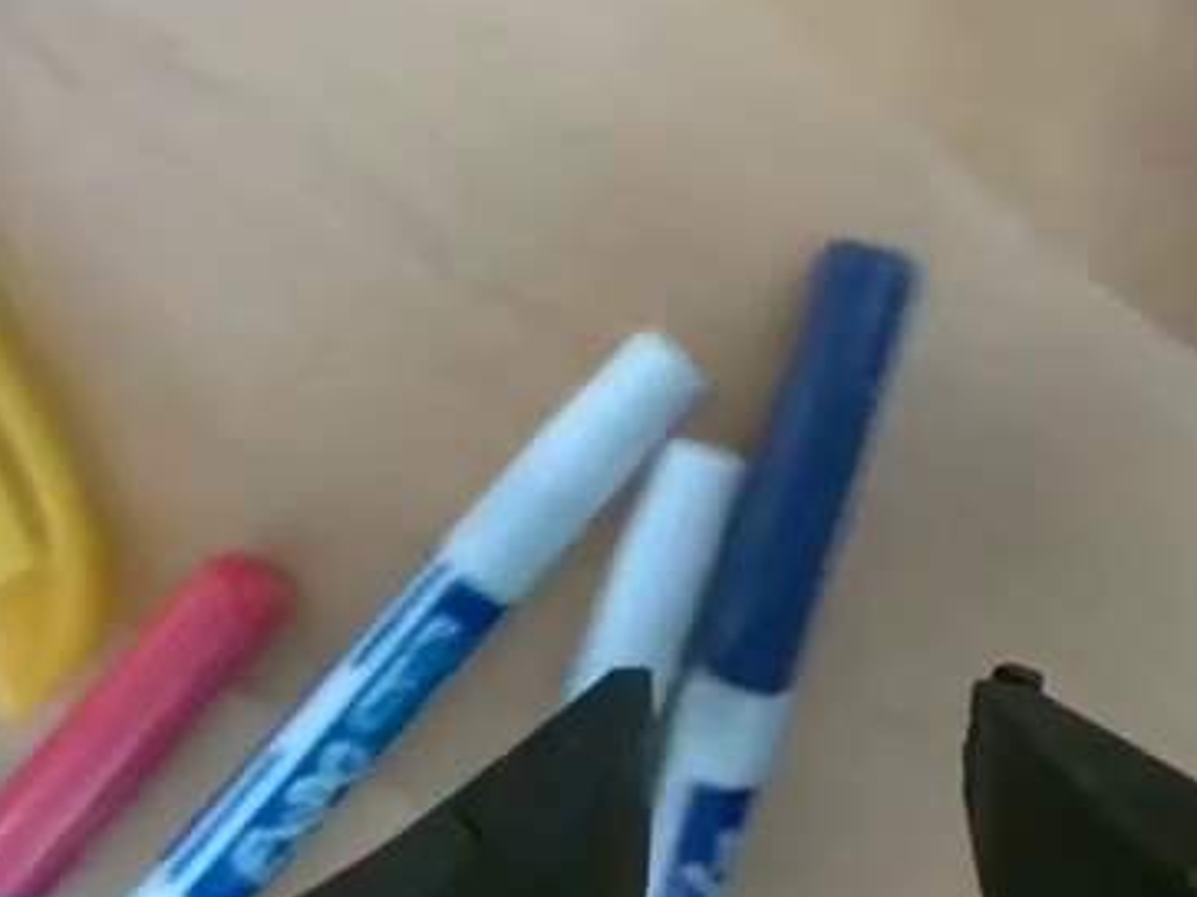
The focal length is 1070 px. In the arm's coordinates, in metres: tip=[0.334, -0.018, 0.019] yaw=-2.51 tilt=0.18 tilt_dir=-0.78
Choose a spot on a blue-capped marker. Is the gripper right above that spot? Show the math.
Blue-capped marker: pixel (793, 460)
Going straight down, the gripper lands at: (820, 688)
Error right in the image: about -0.004 m
Error up in the image: about 0.027 m
Image right, in the arm's axes = (cos(yaw), sin(yaw)) = (cos(-2.51), sin(-2.51)) = (-0.807, -0.590)
Image up, in the arm's axes = (-sin(yaw), cos(yaw)) = (0.590, -0.807)
Move = error right * image right + error up * image up = -0.004 * (-0.807, -0.590) + 0.027 * (0.590, -0.807) = (0.019, -0.019) m
Goal = tip + move = (0.334, -0.018) + (0.019, -0.019) = (0.353, -0.037) m
Distance to move = sqrt(0.019^2 + (-0.019)^2) = 0.027 m
Lined up (within 0.02 m)? 0.027 >= 0.02, so no
